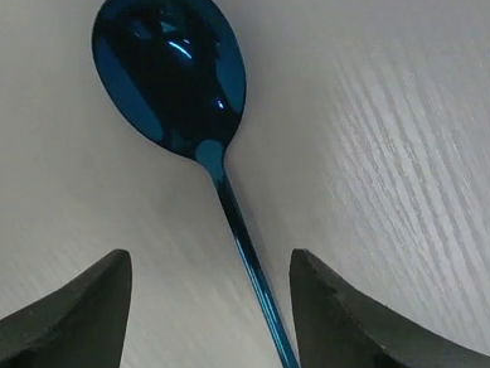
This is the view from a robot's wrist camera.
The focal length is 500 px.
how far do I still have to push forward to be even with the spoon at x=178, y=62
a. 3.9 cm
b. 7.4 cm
a
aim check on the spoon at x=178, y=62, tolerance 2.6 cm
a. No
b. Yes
a
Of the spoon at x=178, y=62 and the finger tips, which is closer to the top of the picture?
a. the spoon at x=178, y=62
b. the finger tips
a
